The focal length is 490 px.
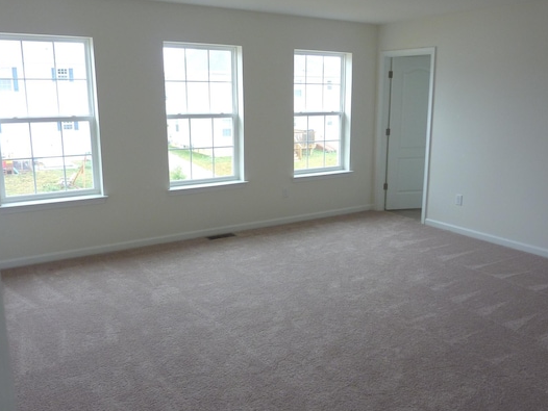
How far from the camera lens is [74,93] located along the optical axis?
4.64m

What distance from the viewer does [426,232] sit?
5.58 meters

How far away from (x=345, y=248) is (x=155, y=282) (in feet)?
6.37

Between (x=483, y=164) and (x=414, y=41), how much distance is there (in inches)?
68.0

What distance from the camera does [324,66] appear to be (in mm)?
6084

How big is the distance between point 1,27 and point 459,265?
14.7ft

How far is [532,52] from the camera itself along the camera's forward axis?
178 inches

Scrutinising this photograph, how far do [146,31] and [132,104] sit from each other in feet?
2.32

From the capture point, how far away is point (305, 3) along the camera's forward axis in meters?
4.72

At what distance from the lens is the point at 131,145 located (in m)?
4.89

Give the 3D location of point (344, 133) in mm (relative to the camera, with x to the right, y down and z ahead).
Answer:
(921, -939, 6361)

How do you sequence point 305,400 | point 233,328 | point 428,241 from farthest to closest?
point 428,241 > point 233,328 > point 305,400

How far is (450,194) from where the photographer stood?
556 cm

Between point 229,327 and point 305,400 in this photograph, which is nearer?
point 305,400

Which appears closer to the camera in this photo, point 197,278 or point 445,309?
point 445,309

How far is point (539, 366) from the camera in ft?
9.19

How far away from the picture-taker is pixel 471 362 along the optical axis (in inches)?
113

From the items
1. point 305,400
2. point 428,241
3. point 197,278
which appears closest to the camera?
point 305,400

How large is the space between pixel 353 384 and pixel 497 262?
2.55 metres

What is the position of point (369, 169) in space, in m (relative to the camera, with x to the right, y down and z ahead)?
(1.30, -0.50, 6.61)

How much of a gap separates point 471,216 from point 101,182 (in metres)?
3.92

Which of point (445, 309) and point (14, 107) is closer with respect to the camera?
point (445, 309)

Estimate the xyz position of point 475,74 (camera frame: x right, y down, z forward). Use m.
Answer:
(2.13, -1.39, 5.10)
